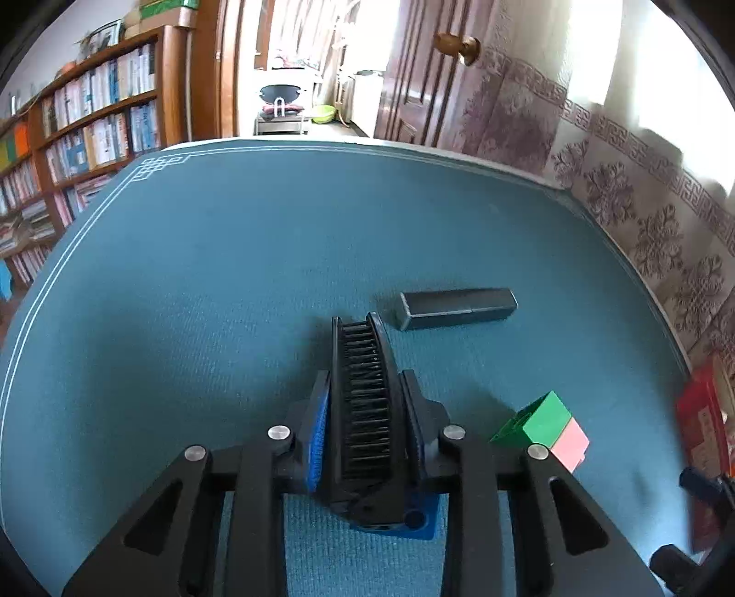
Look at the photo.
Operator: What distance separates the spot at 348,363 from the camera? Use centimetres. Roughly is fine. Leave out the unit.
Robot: 12
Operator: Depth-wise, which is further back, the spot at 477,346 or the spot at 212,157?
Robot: spot at 212,157
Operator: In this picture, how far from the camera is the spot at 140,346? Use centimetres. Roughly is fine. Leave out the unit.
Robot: 12
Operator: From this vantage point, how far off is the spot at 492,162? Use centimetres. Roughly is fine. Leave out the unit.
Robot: 42
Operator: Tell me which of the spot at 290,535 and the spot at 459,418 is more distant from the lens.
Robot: spot at 459,418
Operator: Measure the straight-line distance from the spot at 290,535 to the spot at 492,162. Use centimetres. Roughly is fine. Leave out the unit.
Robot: 55
